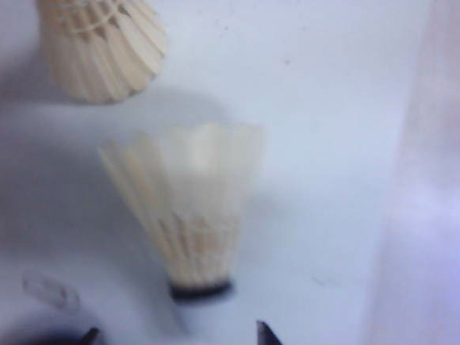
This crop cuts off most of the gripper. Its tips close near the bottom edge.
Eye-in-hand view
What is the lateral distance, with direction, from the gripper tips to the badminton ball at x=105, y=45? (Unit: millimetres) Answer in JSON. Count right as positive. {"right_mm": -37}
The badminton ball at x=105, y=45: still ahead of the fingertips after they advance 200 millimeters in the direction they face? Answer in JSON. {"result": false}
